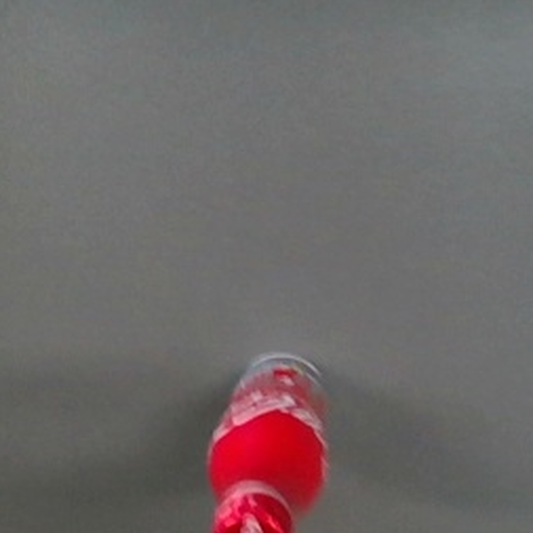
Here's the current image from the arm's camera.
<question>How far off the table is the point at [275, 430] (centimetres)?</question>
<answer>It's 12.4 cm up.</answer>
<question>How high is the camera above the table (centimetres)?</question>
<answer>It's 44.3 cm up.</answer>
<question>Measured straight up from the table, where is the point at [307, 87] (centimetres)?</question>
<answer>It's 0.0 cm up.</answer>
